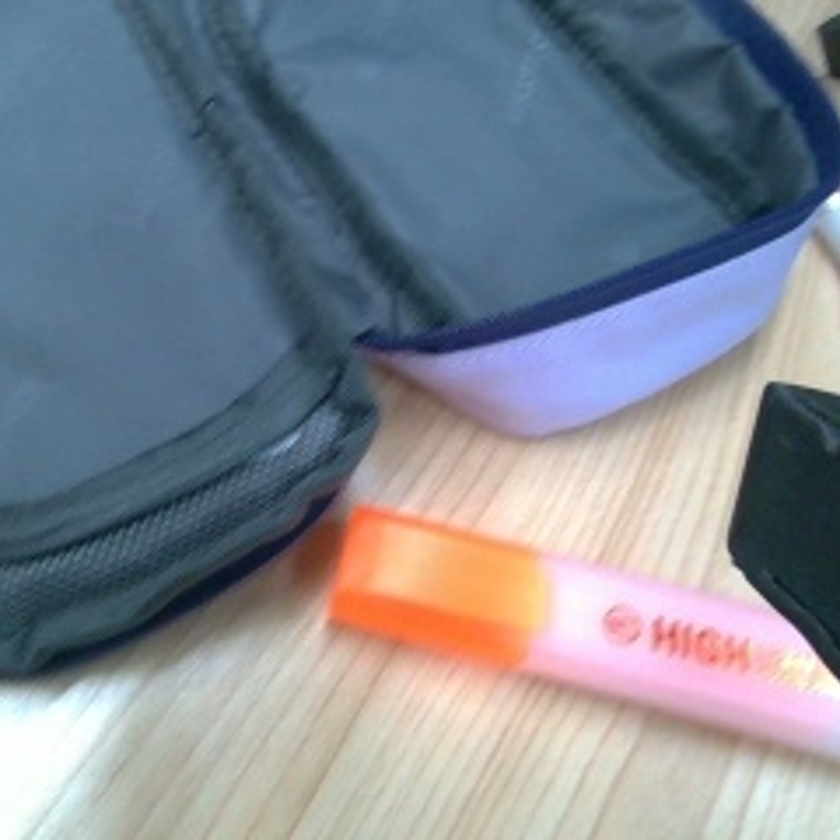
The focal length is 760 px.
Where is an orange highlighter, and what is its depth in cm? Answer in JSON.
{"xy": [663, 645], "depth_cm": 14.7}
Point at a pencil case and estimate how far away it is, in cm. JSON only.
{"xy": [159, 208], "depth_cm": 16.9}
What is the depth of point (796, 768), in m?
0.151
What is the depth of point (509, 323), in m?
0.157
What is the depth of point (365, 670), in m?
0.153
